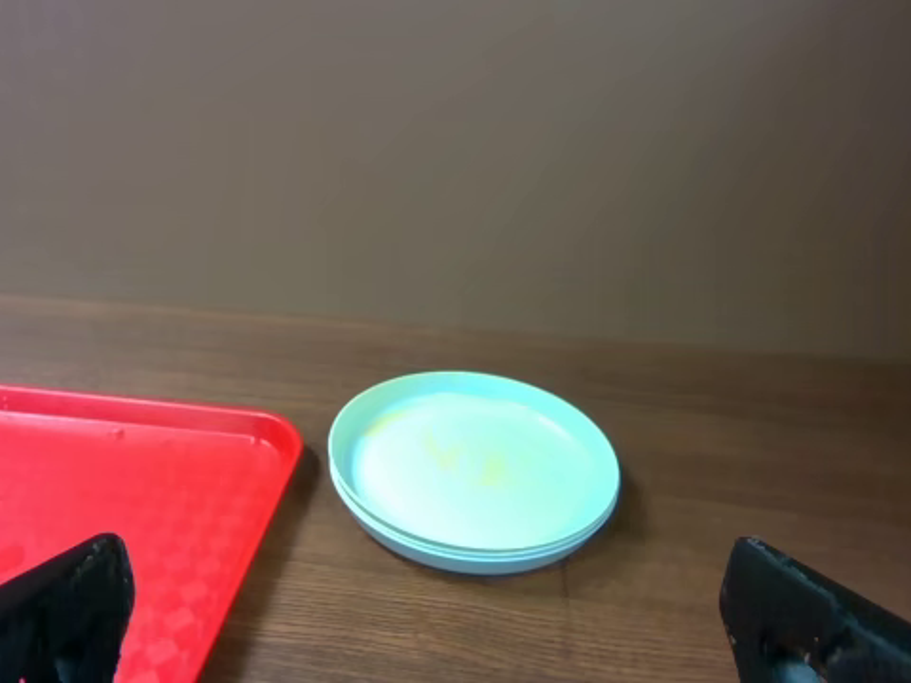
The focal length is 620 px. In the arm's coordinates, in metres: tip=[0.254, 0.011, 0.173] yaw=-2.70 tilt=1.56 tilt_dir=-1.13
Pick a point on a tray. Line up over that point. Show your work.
Tray: at (16, 473)
Spot straight below the gripper: below the image
Gap right in the image: about -0.253 m
Gap up in the image: about 0.244 m
Image right, in the arm's axes = (cos(yaw), sin(yaw)) = (cos(-2.70), sin(-2.70)) = (-0.904, -0.427)
Image up, in the arm's axes = (-sin(yaw), cos(yaw)) = (0.427, -0.904)
Move = gap right * image right + gap up * image up = -0.253 * (-0.904, -0.427) + 0.244 * (0.427, -0.904) = (0.333, -0.113) m
New position = tip + move = (0.254, 0.011) + (0.333, -0.113) = (0.587, -0.102) m
Length of the move = sqrt(0.333^2 + (-0.113)^2) = 0.352 m
Already lined up (within 0.02 m)? 0.352 >= 0.02, so no
